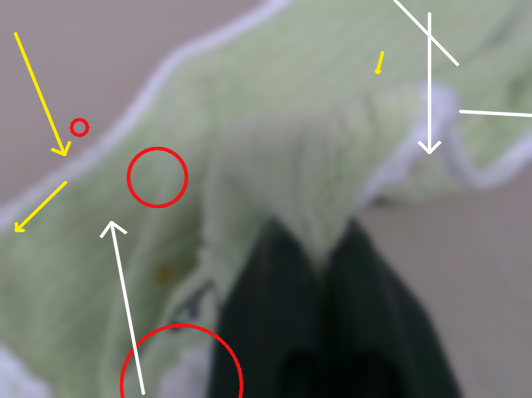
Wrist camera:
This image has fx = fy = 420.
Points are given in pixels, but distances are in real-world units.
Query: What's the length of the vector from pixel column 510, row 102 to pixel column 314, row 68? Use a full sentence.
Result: The estimated distance from pixel column 314, row 68 to pixel column 510, row 102 is 8.1 cm.
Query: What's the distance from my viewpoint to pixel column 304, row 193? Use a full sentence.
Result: Along the camera's viewing axis, pixel column 304, row 193 is 7.1 cm out.
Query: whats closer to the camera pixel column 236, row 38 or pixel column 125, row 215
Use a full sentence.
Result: When pixel column 236, row 38 and pixel column 125, row 215 are compared by distance to the camera, the closer is pixel column 125, row 215.
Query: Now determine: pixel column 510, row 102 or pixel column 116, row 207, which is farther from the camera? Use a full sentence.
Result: Measured from the camera, the farther of pixel column 510, row 102 and pixel column 116, row 207 is pixel column 510, row 102.
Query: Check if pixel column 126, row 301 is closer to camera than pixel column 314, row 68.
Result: Yes
